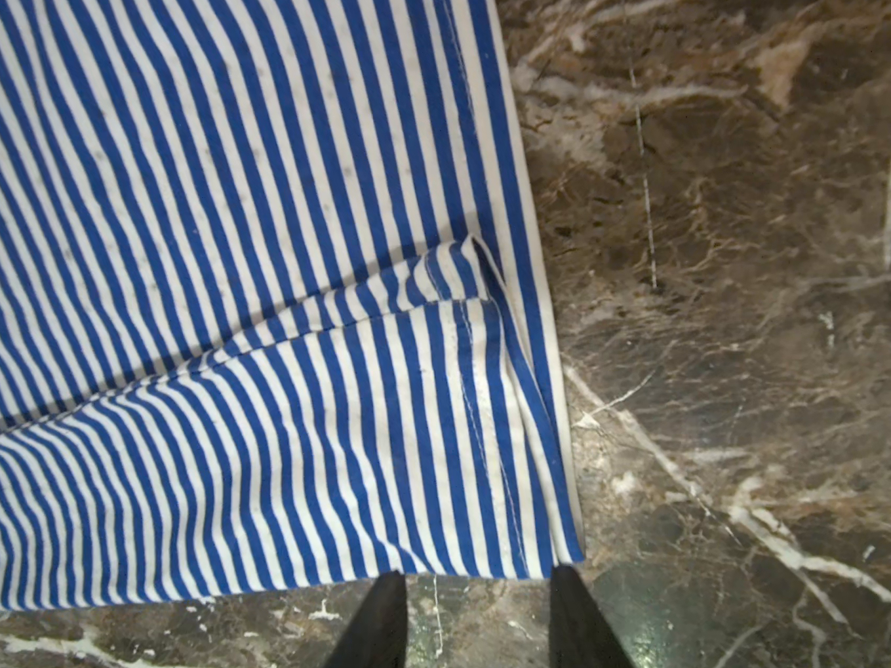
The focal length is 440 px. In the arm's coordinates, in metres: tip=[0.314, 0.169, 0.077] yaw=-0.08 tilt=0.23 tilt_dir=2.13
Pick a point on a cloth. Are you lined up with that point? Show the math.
Cloth: pixel (204, 373)
Where the gripper would land: (504, 441)
Offset right in the image ≈ -0.110 m
Offset up in the image ≈ 0.020 m
Image right, in the arm's axes = (cos(yaw), sin(yaw)) = (cos(-0.08), sin(-0.08)) = (0.997, -0.080)
Image up, in the arm's axes = (-sin(yaw), cos(yaw)) = (0.080, 0.997)
Move = offset right × image right + offset up × image up = -0.110 × (0.997, -0.080) + 0.020 × (0.080, 0.997) = (-0.108, 0.029) m
Goal = tip + move = (0.314, 0.169) + (-0.108, 0.029) = (0.206, 0.198) m
Length of the move = √((-0.108)² + 0.029²) = 0.112 m
Lined up (within 0.02 m)? 0.112 ≥ 0.02, so no
